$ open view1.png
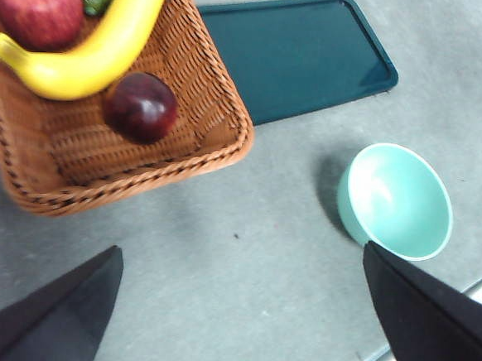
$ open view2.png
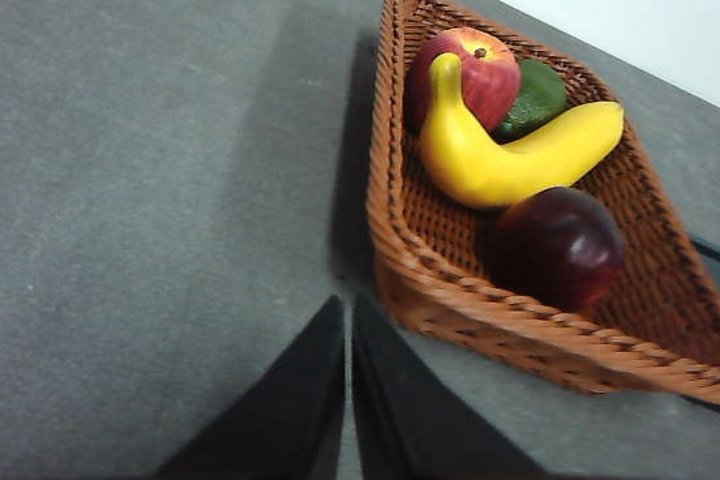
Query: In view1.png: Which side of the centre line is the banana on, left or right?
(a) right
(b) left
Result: (b) left
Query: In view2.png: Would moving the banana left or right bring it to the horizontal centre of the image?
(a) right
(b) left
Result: (b) left
